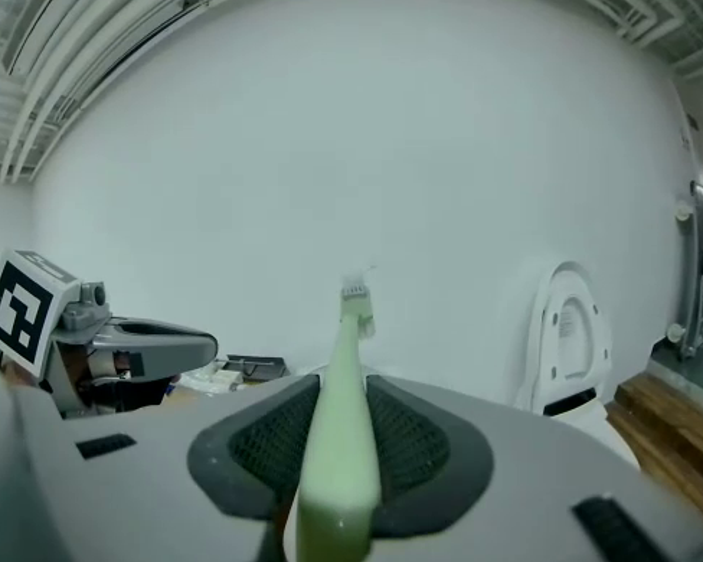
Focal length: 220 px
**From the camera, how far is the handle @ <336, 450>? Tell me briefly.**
The range from the camera to the handle @ <336, 450> is 2.9 in.

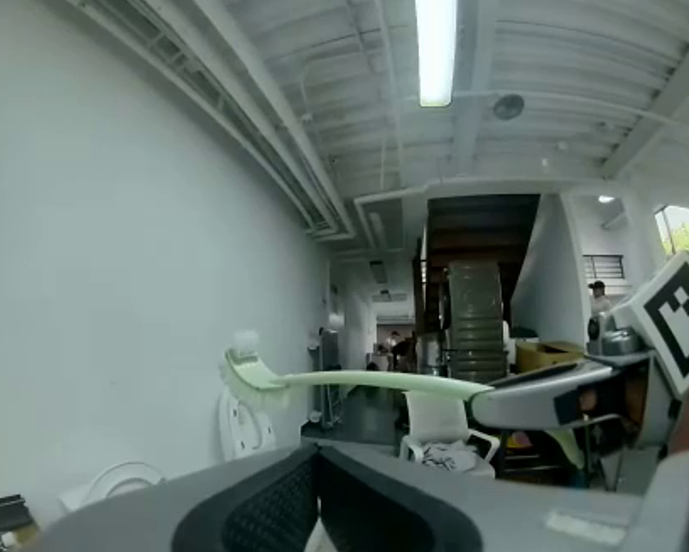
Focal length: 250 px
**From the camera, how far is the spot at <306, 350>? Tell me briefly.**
The range from the camera to the spot at <306, 350> is 102.2 in.

